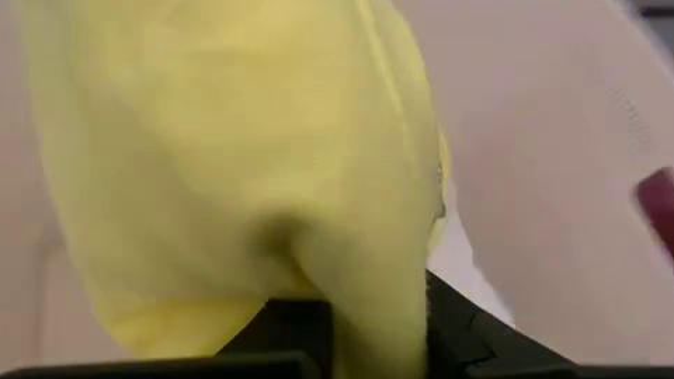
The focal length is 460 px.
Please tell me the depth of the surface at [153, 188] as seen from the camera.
Approximately 78 millimeters.

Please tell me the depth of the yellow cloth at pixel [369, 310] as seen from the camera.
Approximately 70 millimeters.

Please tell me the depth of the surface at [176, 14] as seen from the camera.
Approximately 72 millimeters.

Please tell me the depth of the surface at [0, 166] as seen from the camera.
Approximately 225 millimeters.

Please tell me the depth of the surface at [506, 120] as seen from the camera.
Approximately 321 millimeters.

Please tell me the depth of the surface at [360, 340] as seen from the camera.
Approximately 71 millimeters.

